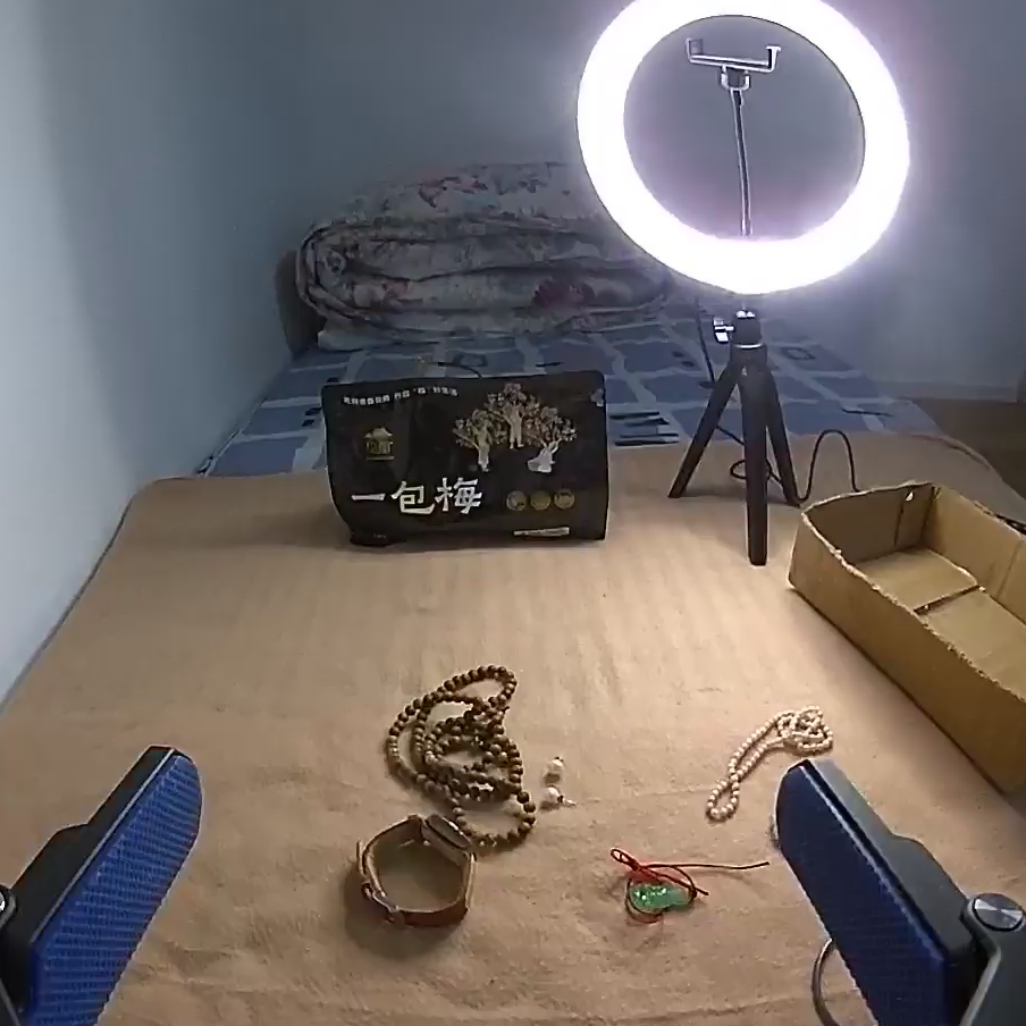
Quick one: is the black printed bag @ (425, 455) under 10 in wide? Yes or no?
Yes.
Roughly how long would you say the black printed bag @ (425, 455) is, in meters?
0.236 m or so.
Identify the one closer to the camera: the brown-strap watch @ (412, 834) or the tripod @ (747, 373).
The brown-strap watch is in front.
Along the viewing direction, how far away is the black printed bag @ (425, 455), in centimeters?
Depth: 58.0 cm.
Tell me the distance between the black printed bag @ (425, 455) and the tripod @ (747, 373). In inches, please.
Best guess: 11.0 in.
